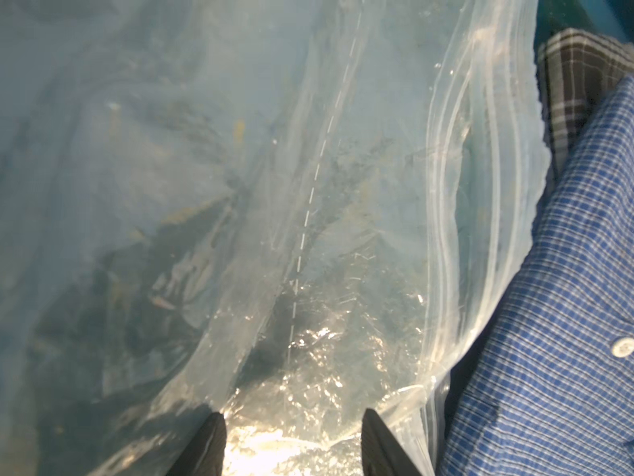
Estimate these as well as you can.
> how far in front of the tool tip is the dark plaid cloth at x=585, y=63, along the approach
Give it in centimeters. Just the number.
13.7
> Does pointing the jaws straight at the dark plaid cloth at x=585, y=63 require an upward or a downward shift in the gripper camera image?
up
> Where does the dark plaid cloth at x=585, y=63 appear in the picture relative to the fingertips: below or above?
above
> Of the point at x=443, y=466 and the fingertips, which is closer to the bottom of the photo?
the point at x=443, y=466
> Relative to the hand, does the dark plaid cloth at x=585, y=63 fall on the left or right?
right
